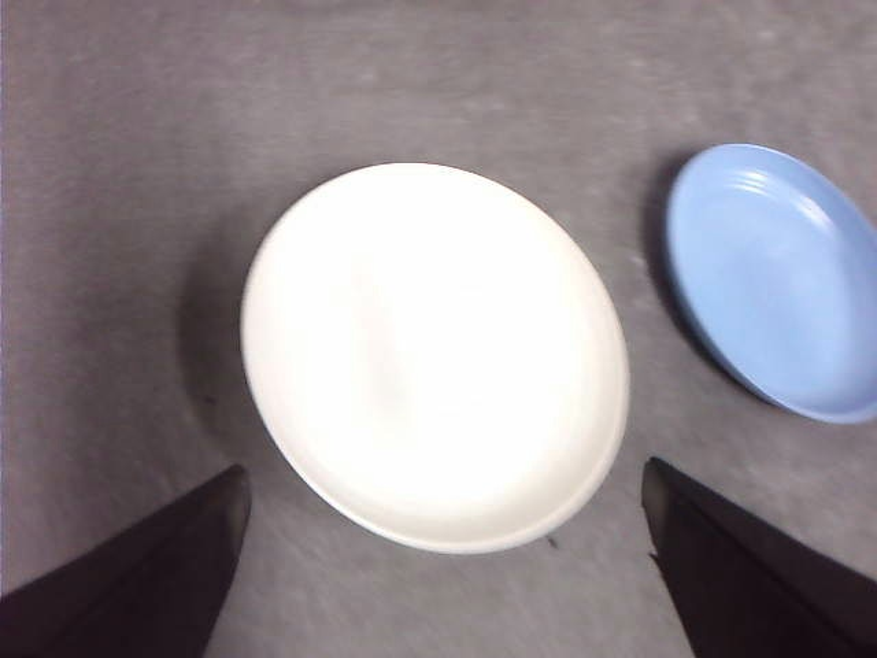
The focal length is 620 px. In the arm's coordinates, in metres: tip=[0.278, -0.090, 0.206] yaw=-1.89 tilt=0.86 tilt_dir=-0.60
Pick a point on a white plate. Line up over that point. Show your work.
White plate: at (433, 343)
Where the gripper would land: (326, 568)
Offset right in the picture ≈ 0.046 m
Offset up in the picture ≈ 0.115 m
Picture right, in the arm's axes = (cos(yaw), sin(yaw)) = (cos(-1.89), sin(-1.89)) = (-0.314, -0.949)
Picture up, in the arm's axes = (-sin(yaw), cos(yaw)) = (0.949, -0.314)
Move = offset right · picture right + offset up · picture up = 0.046 · (-0.314, -0.949) + 0.115 · (0.949, -0.314) = (0.095, -0.080) m
Target = tip + move = (0.278, -0.090) + (0.095, -0.080) = (0.373, -0.170) m
Distance to move = √(0.095² + (-0.080)²) = 0.124 m
Lined up to begin with (within 0.02 m)? 0.124 ≥ 0.02, so no
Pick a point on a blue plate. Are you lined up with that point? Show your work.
Blue plate: at (772, 252)
Where the gripper would land: (326, 568)
Offset right in the picture ≈ 0.299 m
Offset up in the picture ≈ 0.220 m
Picture right, in the arm's axes = (cos(yaw), sin(yaw)) = (cos(-1.89), sin(-1.89)) = (-0.314, -0.949)
Picture up, in the arm's axes = (-sin(yaw), cos(yaw)) = (0.949, -0.314)
Move = offset right · picture right + offset up · picture up = 0.299 · (-0.314, -0.949) + 0.220 · (0.949, -0.314) = (0.115, -0.353) m
Target = tip + move = (0.278, -0.090) + (0.115, -0.353) = (0.393, -0.443) m
Distance to move = √(0.115² + (-0.353)²) = 0.371 m
Lined up (within 0.02 m)? 0.371 ≥ 0.02, so no
